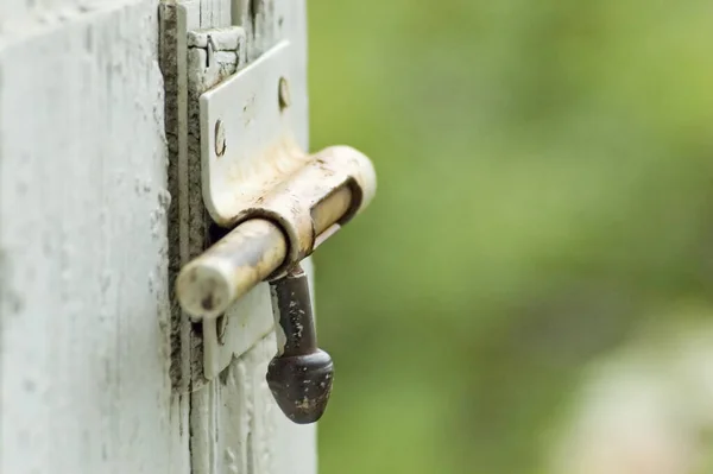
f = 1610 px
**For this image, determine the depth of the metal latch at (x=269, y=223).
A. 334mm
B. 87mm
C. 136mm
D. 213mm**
A

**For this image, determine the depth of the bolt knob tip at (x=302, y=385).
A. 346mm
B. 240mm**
A

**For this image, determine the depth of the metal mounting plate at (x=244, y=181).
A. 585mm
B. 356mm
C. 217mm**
B

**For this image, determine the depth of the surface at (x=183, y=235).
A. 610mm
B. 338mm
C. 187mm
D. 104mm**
B

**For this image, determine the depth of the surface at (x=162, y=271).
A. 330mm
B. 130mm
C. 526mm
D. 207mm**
A

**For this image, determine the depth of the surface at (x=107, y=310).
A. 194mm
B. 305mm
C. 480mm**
B

